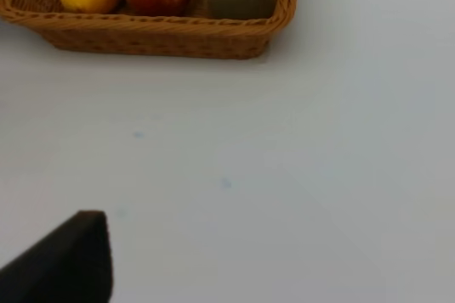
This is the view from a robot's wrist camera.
The light basket @ 153,36: still ahead of the fingertips after they advance 20 cm in the direction they face?
A. No
B. Yes
B
Work out how far left or right the light basket @ 153,36 is from the claw.
A. right: 12.0 cm
B. left: 12.0 cm
B
